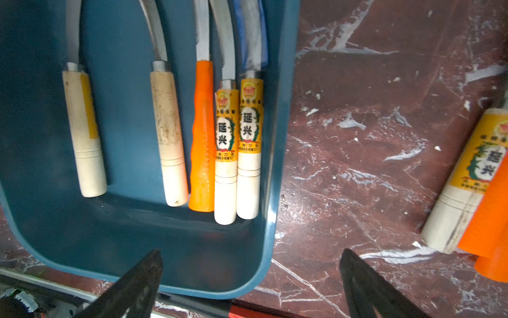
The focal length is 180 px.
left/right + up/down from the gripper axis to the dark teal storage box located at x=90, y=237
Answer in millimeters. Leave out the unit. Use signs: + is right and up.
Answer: [-179, -76]
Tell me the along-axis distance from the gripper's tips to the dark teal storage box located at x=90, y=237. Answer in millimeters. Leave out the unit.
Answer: 75
